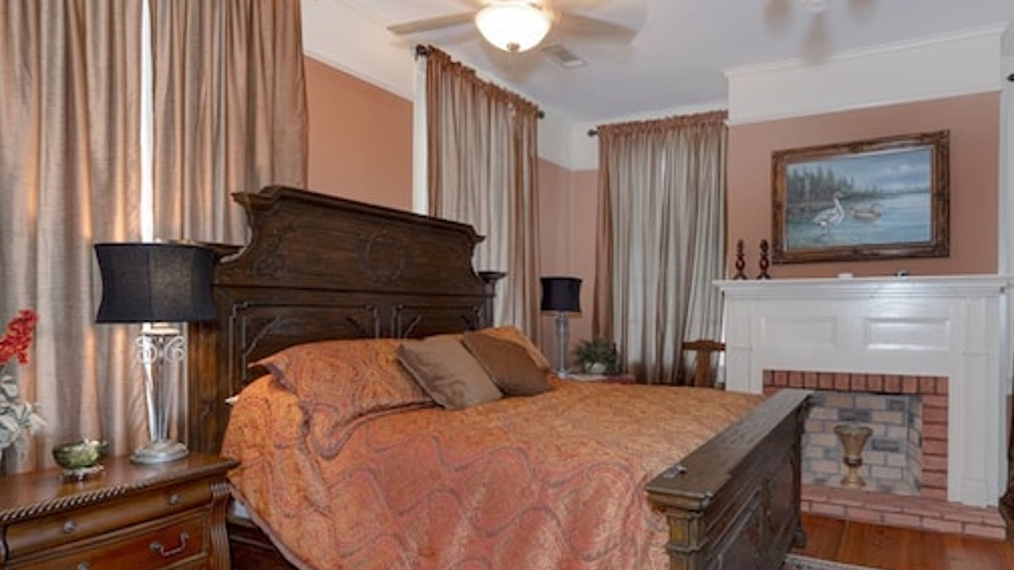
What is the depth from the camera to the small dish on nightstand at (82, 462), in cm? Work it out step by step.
Edge pixels: (53, 455), (106, 455)
Actual size across the line of sight ~ 17.1 cm
Size in the image = 106 - 53 = 53 px
Focal length ~ 620 px
Depth = focal length * actual size / size in the image = 620 * 17.1 / 53 = 200.0 cm
